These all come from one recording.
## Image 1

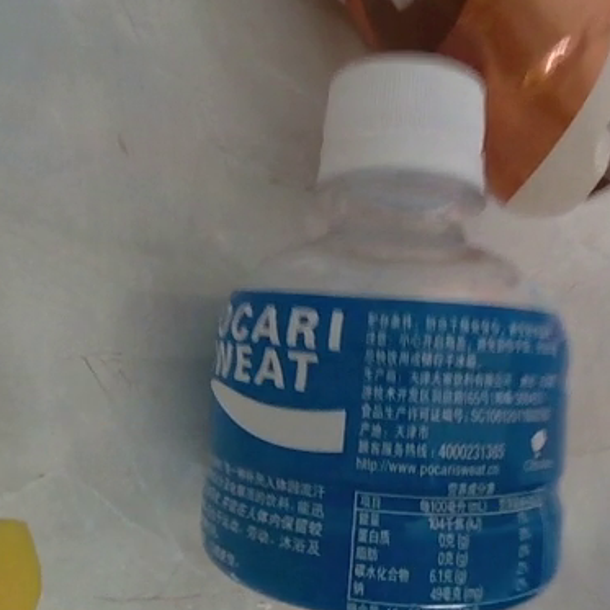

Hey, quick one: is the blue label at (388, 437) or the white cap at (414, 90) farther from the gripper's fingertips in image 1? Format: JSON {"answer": "white cap"}
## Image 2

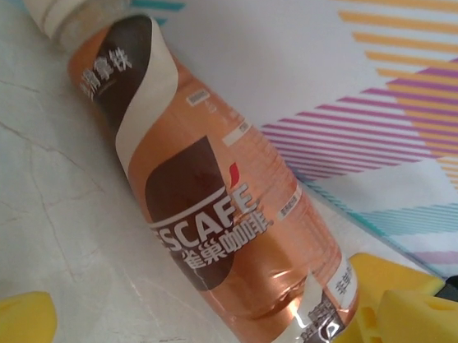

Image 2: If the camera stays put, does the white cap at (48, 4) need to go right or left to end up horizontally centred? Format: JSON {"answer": "right"}
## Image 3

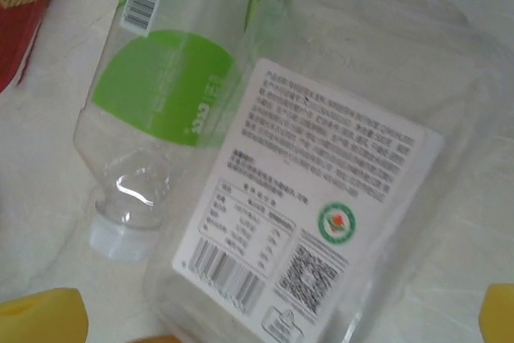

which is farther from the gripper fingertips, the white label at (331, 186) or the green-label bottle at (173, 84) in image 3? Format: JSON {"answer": "green-label bottle"}
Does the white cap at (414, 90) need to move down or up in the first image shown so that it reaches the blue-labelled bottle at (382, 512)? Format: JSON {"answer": "down"}
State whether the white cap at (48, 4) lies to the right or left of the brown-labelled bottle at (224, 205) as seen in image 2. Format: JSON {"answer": "left"}
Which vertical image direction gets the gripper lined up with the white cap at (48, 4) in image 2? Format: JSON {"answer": "up"}
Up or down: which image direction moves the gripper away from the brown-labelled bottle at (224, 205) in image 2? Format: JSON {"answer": "down"}
